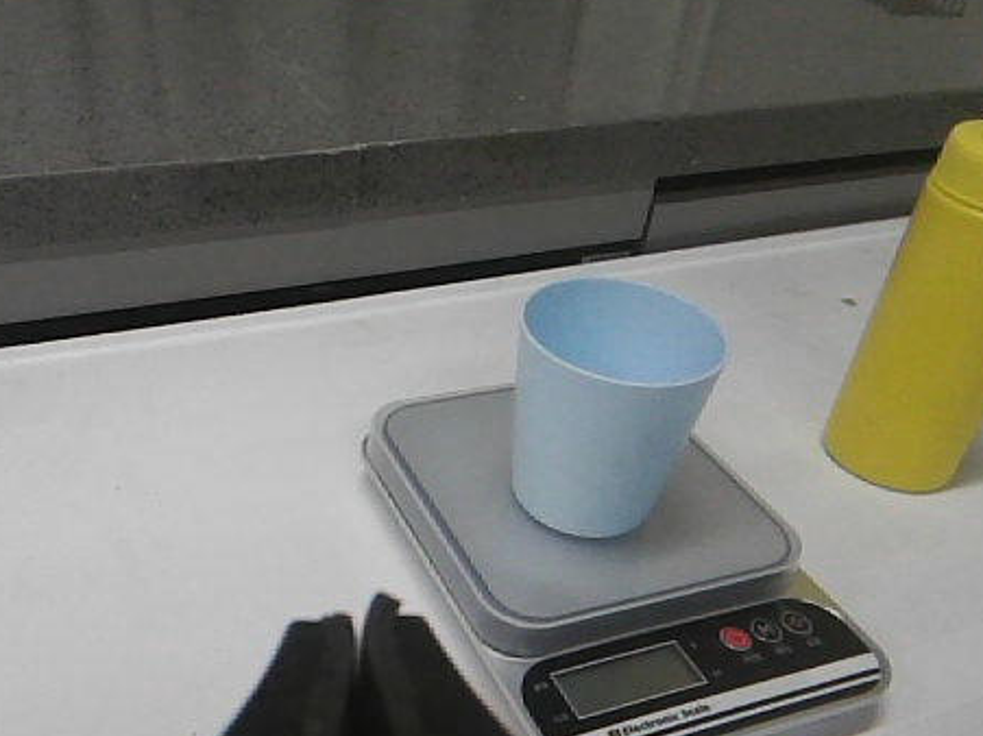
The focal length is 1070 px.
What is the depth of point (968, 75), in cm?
76.9
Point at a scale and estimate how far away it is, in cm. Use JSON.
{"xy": [670, 654], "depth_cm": 39.7}
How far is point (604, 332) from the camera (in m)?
0.427
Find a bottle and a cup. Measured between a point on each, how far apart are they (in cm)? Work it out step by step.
Bottle: pixel (966, 288), depth ≈ 45.5 cm
Cup: pixel (622, 360), depth ≈ 43.0 cm
Gap across the image ≈ 15.4 cm
Depth gap = 45.5 - 43.0 = 2.5 cm
Total distance = √(gap across the image² + depth gap²) = √(15.4² + 2.5²) = 15.6 cm
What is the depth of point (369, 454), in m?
0.483
